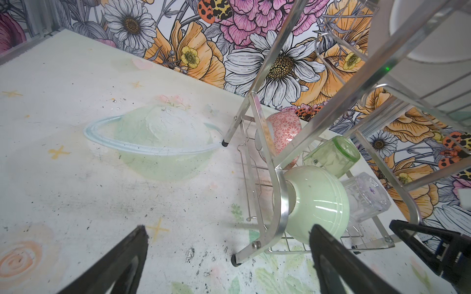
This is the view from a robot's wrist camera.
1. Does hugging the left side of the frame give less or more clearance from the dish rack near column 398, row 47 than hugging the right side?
More.
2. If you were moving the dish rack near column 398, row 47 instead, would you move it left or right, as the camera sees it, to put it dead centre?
Left.
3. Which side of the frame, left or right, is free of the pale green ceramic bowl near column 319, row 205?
Left.
